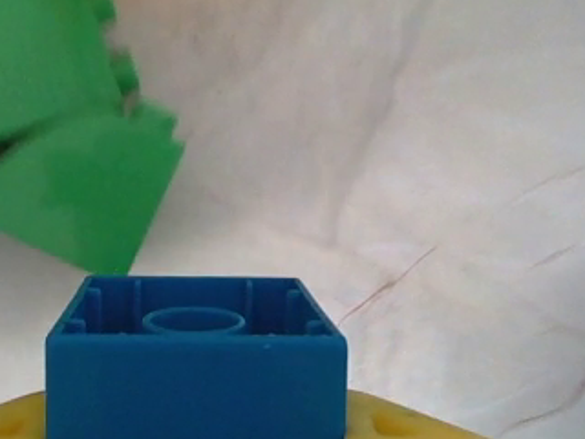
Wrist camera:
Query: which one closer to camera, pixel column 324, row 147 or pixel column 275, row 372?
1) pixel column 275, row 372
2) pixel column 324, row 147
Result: 1) pixel column 275, row 372
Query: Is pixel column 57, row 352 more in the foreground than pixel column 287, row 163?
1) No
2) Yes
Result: 2) Yes
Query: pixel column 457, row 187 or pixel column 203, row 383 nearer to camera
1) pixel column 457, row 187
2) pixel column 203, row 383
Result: 2) pixel column 203, row 383
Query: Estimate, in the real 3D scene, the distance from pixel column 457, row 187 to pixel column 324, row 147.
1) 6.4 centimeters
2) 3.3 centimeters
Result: 2) 3.3 centimeters
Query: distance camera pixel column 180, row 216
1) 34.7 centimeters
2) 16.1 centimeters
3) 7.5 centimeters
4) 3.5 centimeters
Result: 2) 16.1 centimeters
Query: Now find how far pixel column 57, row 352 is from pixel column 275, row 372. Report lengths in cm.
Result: 1.9 centimeters
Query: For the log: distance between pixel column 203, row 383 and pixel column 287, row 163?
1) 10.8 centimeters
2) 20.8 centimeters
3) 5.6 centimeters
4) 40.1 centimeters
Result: 1) 10.8 centimeters
